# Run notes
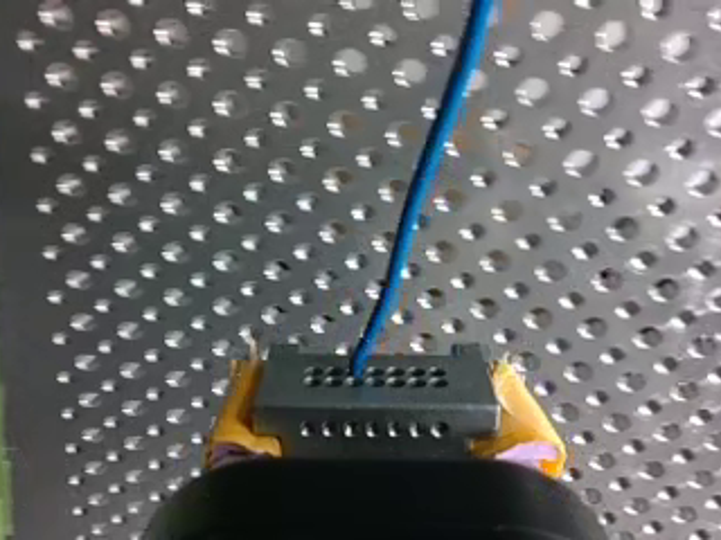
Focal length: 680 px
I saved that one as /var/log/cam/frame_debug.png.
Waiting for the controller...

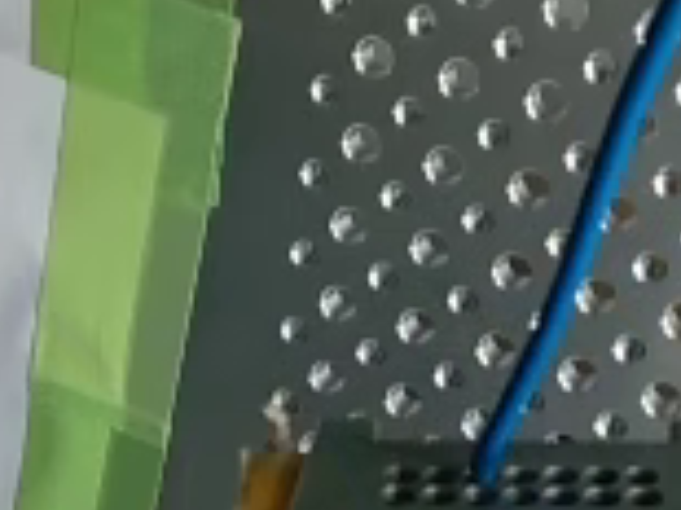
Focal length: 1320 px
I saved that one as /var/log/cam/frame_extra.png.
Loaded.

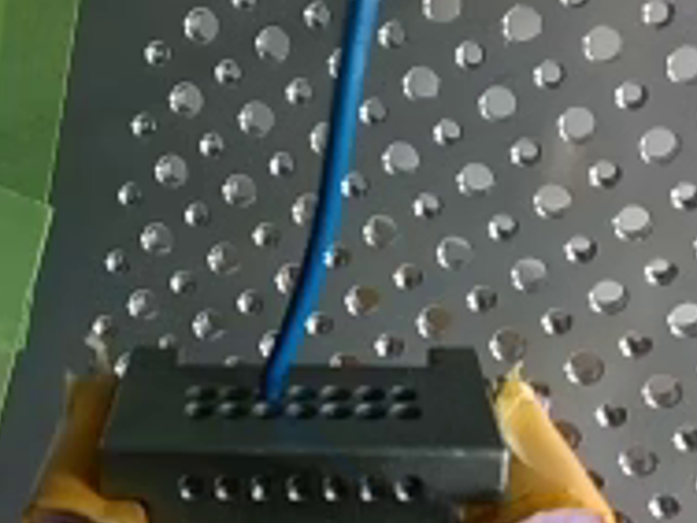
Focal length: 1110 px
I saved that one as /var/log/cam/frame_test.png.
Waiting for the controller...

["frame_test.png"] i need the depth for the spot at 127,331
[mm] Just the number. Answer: 316
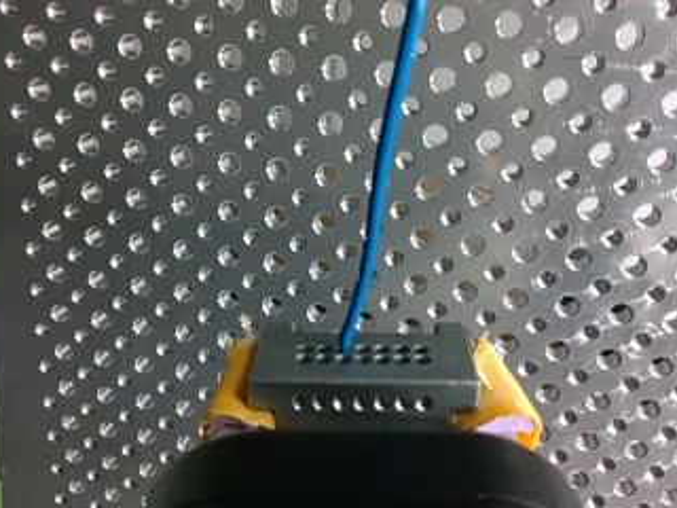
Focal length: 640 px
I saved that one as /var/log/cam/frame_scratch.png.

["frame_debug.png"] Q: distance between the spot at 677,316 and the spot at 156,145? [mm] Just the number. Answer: 199
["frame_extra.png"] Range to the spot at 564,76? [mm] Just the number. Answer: 278
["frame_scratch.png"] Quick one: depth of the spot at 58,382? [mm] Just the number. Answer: 312
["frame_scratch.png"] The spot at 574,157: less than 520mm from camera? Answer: yep
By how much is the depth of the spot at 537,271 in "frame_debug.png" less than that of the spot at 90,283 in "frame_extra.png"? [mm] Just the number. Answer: 94
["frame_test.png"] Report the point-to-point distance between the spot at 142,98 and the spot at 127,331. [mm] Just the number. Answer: 67
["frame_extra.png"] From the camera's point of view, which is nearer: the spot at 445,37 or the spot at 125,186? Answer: spot at 445,37
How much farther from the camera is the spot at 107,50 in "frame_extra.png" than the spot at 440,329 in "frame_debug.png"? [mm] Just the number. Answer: 56
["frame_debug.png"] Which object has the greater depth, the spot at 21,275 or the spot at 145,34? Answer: spot at 21,275
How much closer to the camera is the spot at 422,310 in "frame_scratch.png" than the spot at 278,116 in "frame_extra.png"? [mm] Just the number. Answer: 44
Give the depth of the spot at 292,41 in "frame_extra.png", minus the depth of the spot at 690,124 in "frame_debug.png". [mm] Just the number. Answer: 81
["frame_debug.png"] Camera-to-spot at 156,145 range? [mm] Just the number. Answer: 246
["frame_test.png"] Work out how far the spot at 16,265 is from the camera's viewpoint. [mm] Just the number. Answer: 317
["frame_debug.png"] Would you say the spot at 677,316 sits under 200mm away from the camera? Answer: nope
